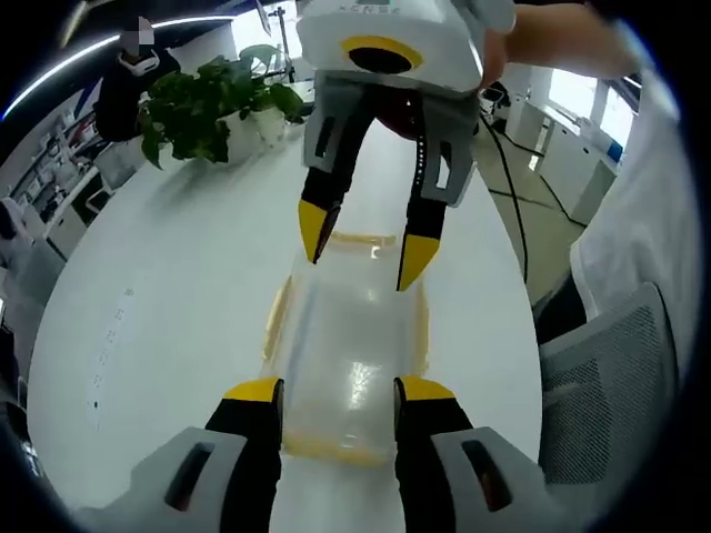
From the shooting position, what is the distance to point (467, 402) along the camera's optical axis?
0.607 ft

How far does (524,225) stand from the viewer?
1.410 metres

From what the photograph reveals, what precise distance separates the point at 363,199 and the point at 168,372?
1.239ft

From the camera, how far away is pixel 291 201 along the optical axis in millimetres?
369

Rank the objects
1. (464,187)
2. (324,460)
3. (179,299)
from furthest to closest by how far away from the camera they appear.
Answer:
(179,299) > (324,460) > (464,187)

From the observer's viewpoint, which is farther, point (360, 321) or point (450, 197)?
point (360, 321)

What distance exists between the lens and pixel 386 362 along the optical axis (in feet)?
0.712

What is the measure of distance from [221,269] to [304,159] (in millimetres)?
230

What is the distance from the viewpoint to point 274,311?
247 mm

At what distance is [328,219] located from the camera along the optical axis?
15.1 cm

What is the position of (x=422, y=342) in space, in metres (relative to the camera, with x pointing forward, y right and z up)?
(0.227, 0.074, -0.075)

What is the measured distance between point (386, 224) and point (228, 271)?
9.01 inches

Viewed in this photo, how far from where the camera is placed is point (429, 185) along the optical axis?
11.9cm

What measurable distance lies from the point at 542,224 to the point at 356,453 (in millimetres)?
2064

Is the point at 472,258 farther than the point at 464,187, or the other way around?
the point at 472,258

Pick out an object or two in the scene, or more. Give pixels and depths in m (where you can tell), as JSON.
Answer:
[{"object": "potted plant", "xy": [206, 100], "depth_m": 0.300}, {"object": "white table", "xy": [167, 311], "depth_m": 0.255}, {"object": "clear container", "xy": [350, 355]}]

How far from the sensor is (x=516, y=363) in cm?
20.0

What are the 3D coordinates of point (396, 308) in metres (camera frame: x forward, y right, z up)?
(0.252, 0.049, -0.042)
